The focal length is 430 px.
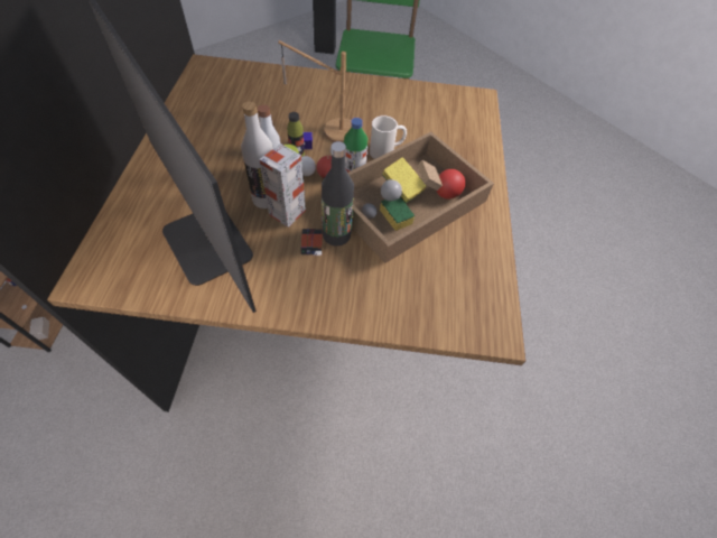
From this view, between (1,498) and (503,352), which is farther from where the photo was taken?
(1,498)

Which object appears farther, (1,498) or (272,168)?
(1,498)

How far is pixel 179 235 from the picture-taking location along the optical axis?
1.116 metres

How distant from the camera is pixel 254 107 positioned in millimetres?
965

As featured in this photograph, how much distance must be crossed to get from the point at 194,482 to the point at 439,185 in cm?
141.1

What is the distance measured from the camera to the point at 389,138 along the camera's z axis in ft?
4.129

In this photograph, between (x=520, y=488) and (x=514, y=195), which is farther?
(x=514, y=195)

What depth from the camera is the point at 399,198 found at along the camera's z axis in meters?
1.188

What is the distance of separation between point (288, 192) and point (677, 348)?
6.696 feet

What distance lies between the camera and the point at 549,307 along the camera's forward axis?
7.023ft

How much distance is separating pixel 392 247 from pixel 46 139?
812 millimetres

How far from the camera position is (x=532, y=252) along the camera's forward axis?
2.326 meters

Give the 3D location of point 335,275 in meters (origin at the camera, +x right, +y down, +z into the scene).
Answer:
(-0.058, 0.016, 1.087)

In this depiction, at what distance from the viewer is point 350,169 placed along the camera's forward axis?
4.057ft

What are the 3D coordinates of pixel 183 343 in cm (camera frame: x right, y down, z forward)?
(-74.2, 31.5, 182.3)

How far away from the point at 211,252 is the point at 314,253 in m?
0.260

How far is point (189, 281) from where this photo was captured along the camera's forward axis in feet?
3.422
